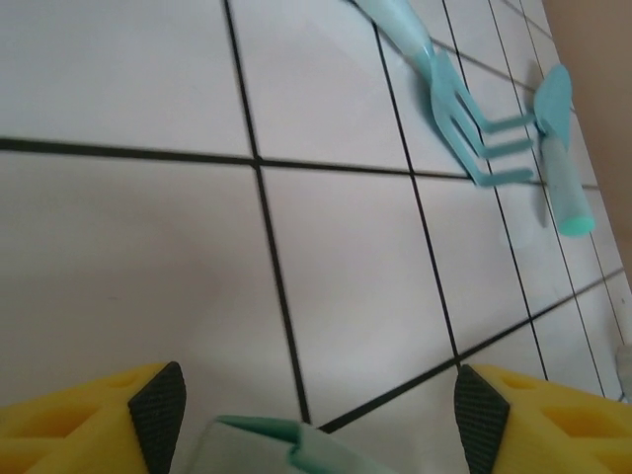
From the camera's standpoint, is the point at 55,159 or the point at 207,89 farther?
the point at 207,89

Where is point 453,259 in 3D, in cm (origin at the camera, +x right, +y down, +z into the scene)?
(7.9, 1.1, 22.0)

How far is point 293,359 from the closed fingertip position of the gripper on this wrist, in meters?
0.045

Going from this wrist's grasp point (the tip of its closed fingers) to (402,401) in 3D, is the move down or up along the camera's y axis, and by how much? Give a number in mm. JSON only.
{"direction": "down", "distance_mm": 35}

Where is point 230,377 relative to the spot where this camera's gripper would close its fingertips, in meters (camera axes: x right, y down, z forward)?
(-0.027, 0.009, 0.027)

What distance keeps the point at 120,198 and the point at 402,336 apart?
128 mm

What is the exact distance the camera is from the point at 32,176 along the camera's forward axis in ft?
0.326

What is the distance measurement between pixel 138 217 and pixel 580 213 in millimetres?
312

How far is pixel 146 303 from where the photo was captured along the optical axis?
110 mm

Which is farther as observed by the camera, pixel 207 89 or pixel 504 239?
pixel 504 239

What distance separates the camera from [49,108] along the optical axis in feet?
0.346

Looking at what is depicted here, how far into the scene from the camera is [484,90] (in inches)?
12.08

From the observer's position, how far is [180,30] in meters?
0.138

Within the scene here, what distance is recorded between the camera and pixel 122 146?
4.57 inches

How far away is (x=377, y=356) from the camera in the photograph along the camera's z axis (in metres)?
0.164

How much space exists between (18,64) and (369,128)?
5.61 inches

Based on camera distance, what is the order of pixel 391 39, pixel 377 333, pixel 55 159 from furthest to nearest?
pixel 391 39 → pixel 377 333 → pixel 55 159

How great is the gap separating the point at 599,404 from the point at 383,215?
5.01 inches

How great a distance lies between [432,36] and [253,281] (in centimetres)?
23.1

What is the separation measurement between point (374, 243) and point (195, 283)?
88 millimetres

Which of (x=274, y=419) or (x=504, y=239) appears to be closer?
(x=274, y=419)

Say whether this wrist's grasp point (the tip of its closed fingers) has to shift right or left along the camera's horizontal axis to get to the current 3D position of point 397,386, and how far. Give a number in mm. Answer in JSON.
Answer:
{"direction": "right", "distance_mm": 34}

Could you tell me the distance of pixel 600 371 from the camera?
328mm

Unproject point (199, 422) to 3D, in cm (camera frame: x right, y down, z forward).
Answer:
(-3.3, 5.3, 11.2)

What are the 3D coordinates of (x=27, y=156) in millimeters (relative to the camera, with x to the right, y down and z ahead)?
(-74, -21, 100)

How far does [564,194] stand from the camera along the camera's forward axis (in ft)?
1.032

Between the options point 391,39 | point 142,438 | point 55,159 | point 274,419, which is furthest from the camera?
point 391,39
